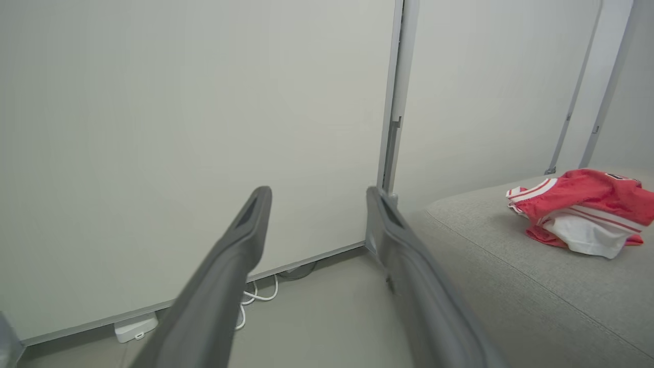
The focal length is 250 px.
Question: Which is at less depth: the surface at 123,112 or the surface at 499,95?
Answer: the surface at 123,112

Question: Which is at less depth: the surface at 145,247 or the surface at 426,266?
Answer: the surface at 426,266

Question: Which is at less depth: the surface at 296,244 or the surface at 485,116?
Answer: the surface at 296,244

